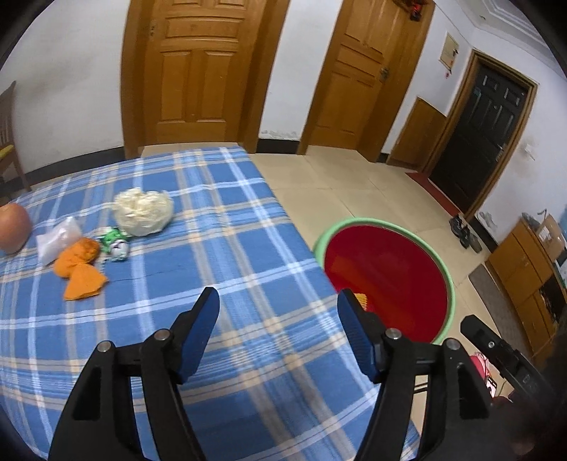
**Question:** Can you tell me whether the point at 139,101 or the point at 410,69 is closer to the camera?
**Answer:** The point at 139,101

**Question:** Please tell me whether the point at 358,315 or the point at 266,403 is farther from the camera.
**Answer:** The point at 266,403

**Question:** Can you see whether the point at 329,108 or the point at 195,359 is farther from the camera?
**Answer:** The point at 329,108

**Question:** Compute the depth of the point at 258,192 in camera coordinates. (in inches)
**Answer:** 11.6 inches

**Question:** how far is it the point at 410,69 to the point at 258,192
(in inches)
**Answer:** 86.1 inches

